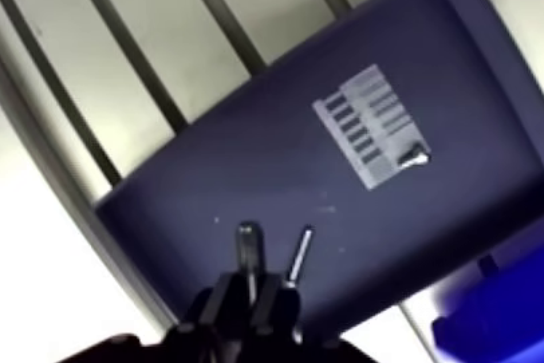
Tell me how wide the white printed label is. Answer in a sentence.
It's about 3.6 cm across.
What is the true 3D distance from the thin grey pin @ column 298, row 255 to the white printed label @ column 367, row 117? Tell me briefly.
Roughly 7.8 cm in a straight line.
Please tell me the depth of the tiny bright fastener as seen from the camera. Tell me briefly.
Close to 23.7 cm.
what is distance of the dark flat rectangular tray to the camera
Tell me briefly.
About 23.7 cm from the camera.
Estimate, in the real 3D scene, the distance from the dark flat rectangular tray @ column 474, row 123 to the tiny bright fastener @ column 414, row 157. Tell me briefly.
Somewhere around 3.4 cm.
